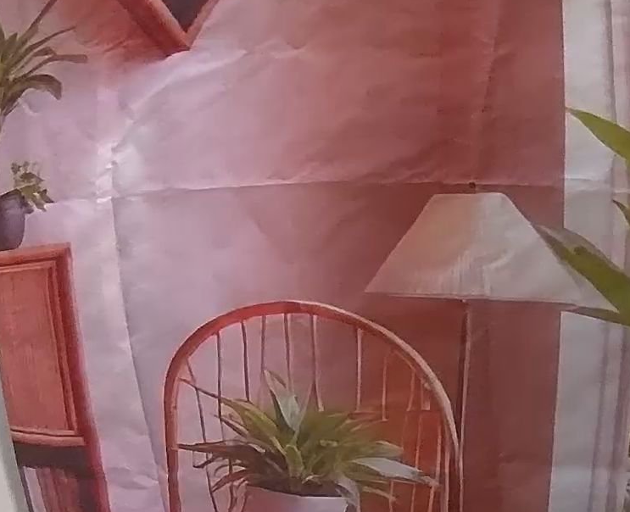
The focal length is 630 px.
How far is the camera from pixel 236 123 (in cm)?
77.0

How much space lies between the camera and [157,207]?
2.675 feet

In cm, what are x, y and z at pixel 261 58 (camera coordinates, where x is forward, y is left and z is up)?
(75.2, 7.1, 24.3)

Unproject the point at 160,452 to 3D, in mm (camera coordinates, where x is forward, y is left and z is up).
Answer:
(852, 225, -266)

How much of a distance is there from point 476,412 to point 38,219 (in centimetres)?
67.1

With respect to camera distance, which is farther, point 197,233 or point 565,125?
point 197,233

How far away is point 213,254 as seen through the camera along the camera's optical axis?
2.609 ft

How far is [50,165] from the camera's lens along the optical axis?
86.7 centimetres

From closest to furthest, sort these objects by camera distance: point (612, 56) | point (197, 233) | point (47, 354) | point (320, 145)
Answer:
1. point (612, 56)
2. point (320, 145)
3. point (197, 233)
4. point (47, 354)

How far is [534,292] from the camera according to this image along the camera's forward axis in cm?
66.9

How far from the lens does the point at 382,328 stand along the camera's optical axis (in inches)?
28.77

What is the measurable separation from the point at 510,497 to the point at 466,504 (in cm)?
5.6

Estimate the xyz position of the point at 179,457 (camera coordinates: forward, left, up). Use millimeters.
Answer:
(842, 196, -271)

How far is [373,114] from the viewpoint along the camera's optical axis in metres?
0.712

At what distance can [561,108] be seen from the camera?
2.107 ft

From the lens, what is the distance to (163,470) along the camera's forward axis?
2.806 ft

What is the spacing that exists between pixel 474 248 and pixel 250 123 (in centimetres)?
30.7

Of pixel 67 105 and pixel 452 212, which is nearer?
pixel 452 212

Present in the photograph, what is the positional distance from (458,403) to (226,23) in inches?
21.64

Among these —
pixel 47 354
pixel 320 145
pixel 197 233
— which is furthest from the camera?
pixel 47 354

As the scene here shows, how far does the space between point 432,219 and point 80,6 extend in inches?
23.55

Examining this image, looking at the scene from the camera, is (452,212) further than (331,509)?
No

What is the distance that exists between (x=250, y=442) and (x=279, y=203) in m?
0.308
